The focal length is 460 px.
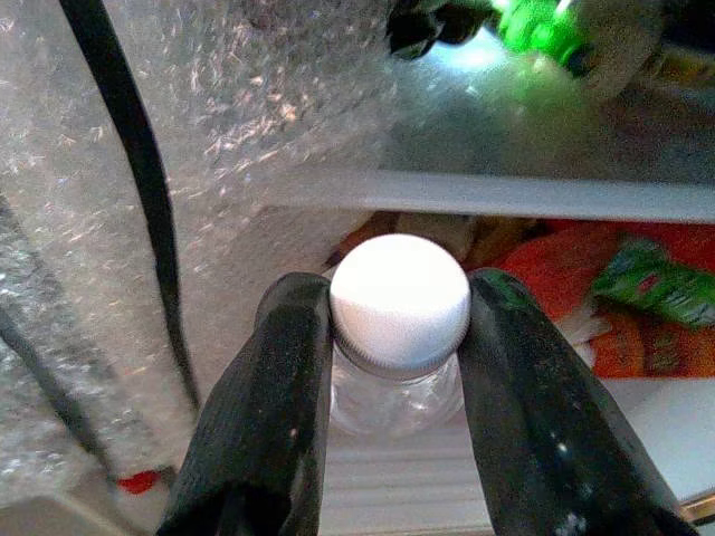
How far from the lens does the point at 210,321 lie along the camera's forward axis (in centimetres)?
22.6

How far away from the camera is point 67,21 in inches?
4.50

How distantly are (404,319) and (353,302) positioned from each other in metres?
0.010

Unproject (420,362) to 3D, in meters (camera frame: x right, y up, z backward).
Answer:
(0.011, -0.019, -0.087)

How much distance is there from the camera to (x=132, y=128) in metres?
0.138

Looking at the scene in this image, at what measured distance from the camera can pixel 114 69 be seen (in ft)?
0.414

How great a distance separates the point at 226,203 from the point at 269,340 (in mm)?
124

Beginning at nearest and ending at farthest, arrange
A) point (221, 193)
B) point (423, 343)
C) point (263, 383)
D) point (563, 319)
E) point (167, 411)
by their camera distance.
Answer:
1. point (263, 383)
2. point (423, 343)
3. point (221, 193)
4. point (167, 411)
5. point (563, 319)

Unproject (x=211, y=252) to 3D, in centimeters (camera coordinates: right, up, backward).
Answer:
(-6.4, 0.4, -19.4)

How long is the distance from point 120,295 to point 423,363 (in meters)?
0.136

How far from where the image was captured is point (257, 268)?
23.3cm

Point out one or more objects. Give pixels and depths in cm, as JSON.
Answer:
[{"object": "white cap", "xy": [401, 302], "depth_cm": 8.7}]

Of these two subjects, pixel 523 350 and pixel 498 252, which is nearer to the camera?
pixel 523 350

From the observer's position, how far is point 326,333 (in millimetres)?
83

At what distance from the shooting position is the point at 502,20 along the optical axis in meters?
0.504

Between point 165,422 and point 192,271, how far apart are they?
103 mm

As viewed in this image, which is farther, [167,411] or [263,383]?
[167,411]

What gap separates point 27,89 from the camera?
0.117 m
